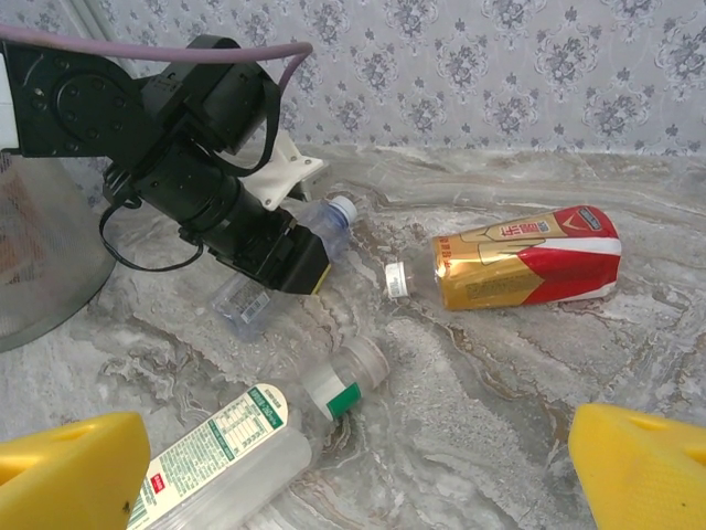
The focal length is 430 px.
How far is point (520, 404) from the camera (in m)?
0.311
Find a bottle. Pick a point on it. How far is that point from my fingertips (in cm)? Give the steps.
Where the fingertips would meet: pixel (359, 428), depth ≈ 9.3 cm
Bottle: pixel (256, 446), depth ≈ 26.6 cm
Ahead = object depth - fingertip depth = 26.6 - 9.3 = 17.3 cm
Right of the fingertips ≈ -6.2 cm
Down from the fingertips ≈ 7.7 cm
Distance = √(ahead² + right² + down²) = √(17.3² + (-6.2)² + 7.7²) = 19.9 cm
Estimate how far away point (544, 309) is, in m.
0.365
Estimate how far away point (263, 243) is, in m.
0.353
